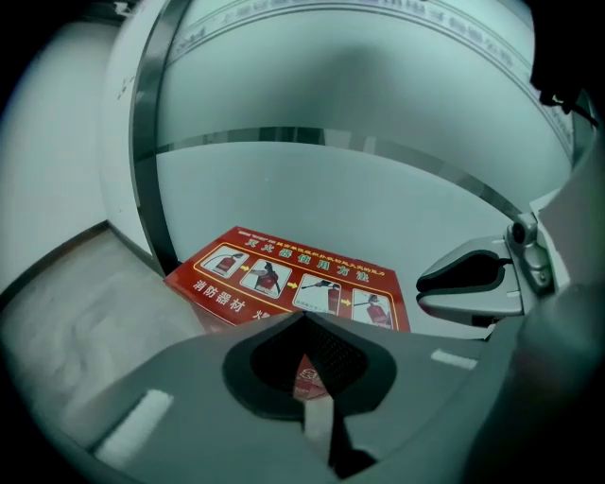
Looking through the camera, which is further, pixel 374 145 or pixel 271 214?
pixel 271 214

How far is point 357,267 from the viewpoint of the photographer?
0.259 m

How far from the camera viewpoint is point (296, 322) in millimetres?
88

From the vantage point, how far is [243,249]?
0.256 meters

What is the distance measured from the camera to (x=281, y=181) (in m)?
0.357

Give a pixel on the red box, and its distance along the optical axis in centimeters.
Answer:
[293,275], 22.0 centimeters

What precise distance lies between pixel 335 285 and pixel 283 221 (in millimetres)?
250

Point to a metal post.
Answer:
(152, 142)

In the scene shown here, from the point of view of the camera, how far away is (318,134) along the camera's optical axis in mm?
285

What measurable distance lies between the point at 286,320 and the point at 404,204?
1.190 feet

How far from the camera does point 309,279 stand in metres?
0.219

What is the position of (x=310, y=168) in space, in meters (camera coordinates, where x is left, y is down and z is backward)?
(-0.024, -0.178, -0.323)

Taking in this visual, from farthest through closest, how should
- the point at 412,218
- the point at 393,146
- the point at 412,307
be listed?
1. the point at 412,307
2. the point at 412,218
3. the point at 393,146

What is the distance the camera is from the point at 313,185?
34.0 centimetres

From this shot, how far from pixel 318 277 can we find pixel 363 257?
21.6cm

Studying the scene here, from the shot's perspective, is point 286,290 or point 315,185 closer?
point 286,290

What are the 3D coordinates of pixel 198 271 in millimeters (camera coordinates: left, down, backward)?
(159, 47, -191)

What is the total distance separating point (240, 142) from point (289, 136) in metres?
0.147

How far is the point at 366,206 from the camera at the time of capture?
0.325 m
